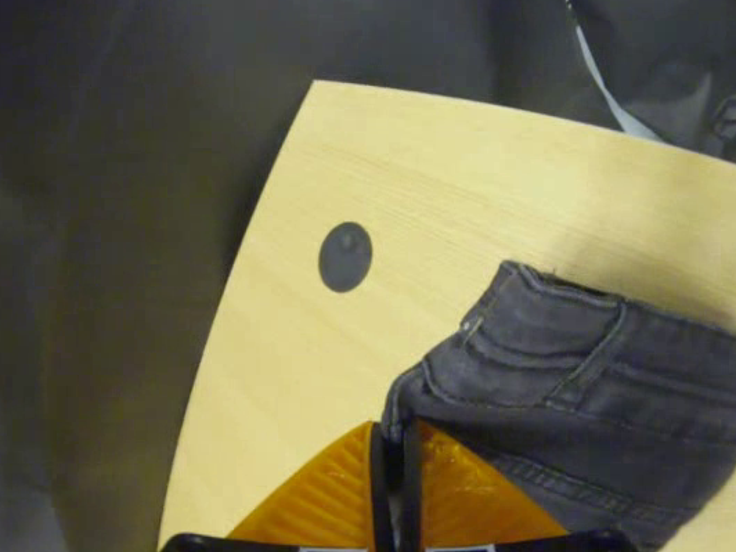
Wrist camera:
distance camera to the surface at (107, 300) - 0.351 m.
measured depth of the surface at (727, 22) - 0.409 m.
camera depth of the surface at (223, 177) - 0.390 m.
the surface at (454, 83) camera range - 0.444 m.
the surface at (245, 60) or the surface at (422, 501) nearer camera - The surface at (422, 501).
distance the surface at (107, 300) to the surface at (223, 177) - 0.172 m.
